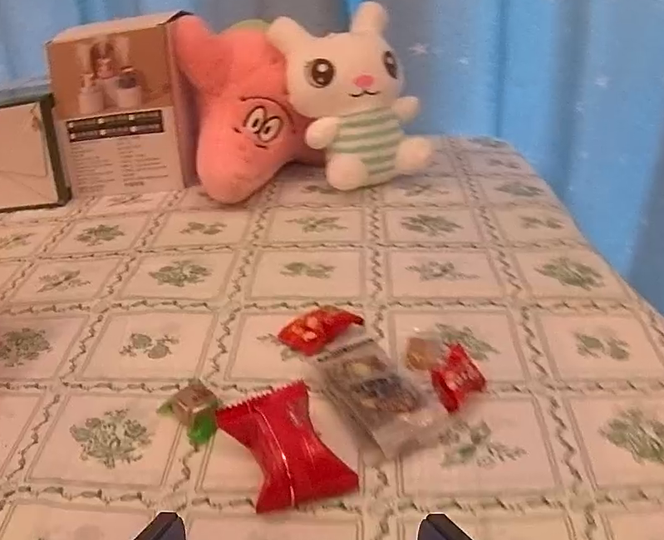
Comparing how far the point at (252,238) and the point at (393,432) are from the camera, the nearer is the point at (393,432).
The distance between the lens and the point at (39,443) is 12.5 in.
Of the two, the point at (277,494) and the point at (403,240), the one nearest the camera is the point at (277,494).
